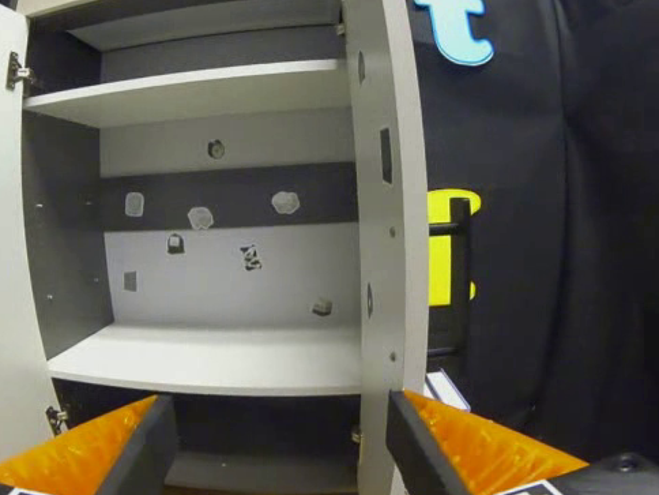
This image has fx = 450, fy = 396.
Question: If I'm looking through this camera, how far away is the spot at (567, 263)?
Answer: 1.176 m

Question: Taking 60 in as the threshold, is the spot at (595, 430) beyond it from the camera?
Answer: no

